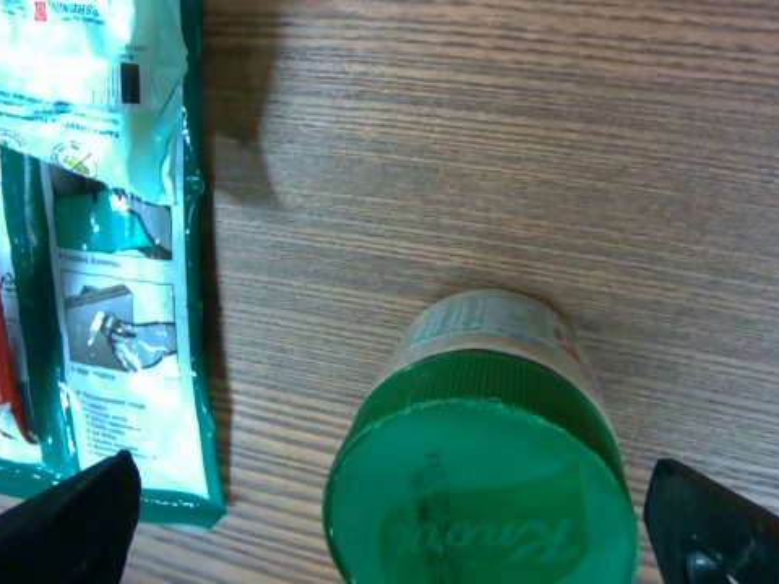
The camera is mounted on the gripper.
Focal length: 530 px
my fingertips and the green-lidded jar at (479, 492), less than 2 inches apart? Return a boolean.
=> true
